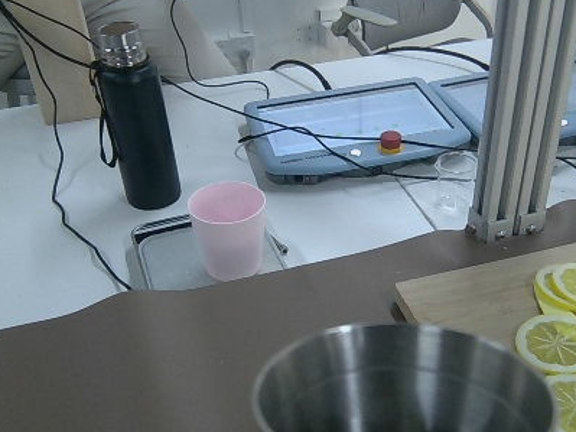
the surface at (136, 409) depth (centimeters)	48.2
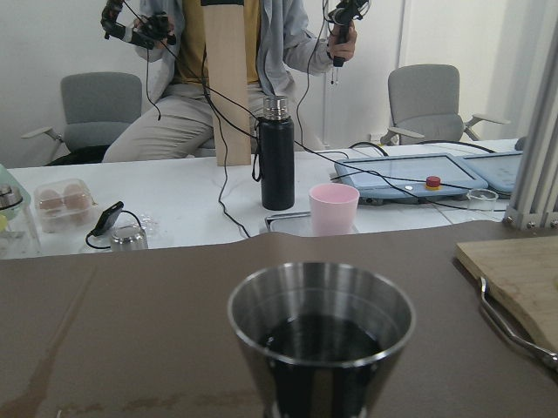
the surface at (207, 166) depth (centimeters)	110.6
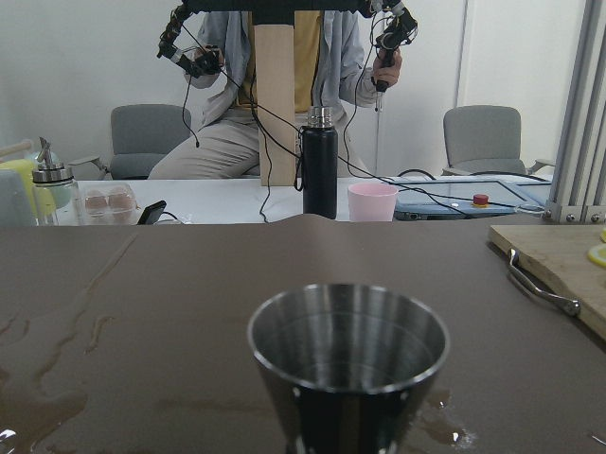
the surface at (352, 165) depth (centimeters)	141.6
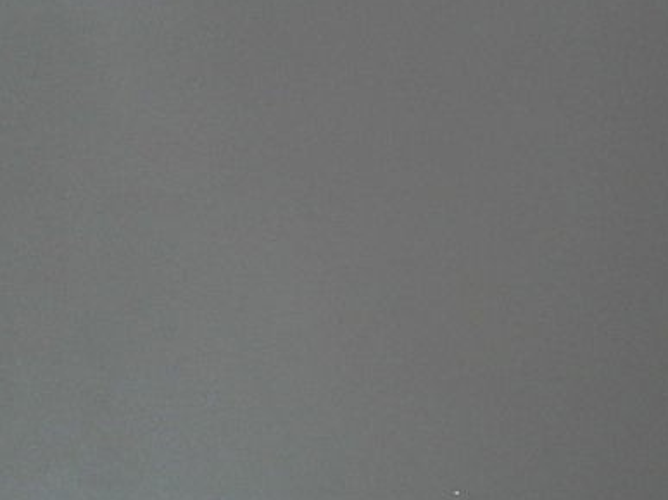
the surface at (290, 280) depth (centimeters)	37.5
